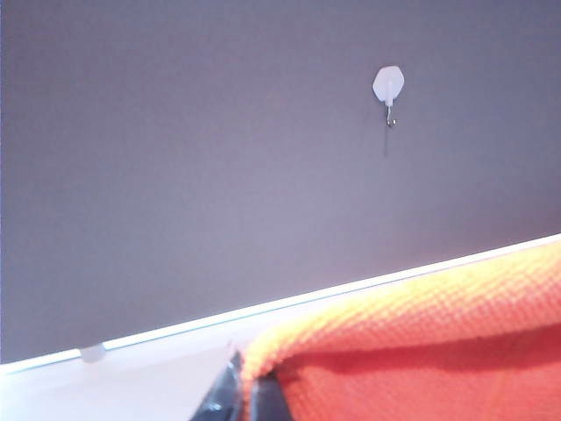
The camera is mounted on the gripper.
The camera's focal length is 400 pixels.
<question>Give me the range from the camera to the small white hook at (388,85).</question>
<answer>Roughly 36.3 cm.</answer>
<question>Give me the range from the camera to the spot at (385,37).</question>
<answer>Roughly 34.1 cm.</answer>
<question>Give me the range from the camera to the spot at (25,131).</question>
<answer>Roughly 29.1 cm.</answer>
